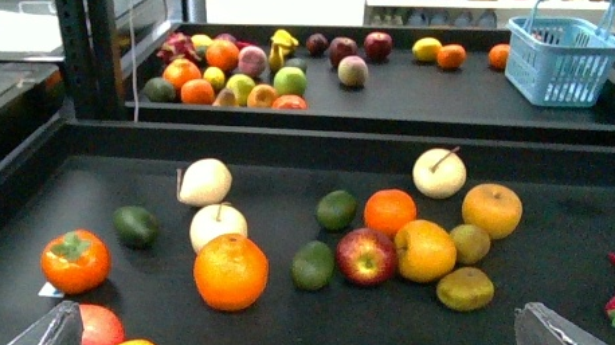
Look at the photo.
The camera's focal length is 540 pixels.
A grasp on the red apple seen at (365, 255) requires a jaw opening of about 8 centimeters.
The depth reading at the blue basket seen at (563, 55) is 146 centimeters.
